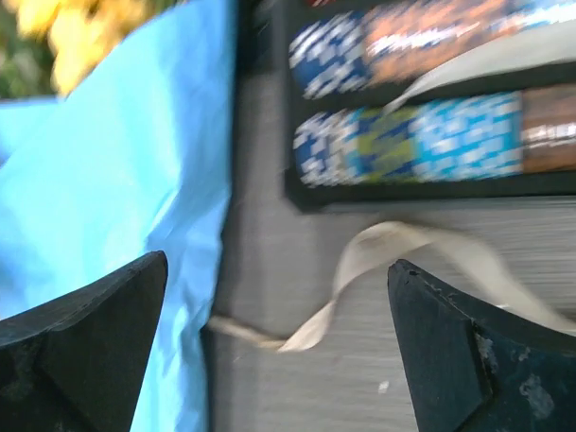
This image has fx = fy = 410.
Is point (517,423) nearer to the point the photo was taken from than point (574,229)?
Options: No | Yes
Yes

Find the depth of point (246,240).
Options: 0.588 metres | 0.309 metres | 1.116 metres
0.309 metres

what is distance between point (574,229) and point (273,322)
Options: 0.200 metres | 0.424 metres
0.200 metres

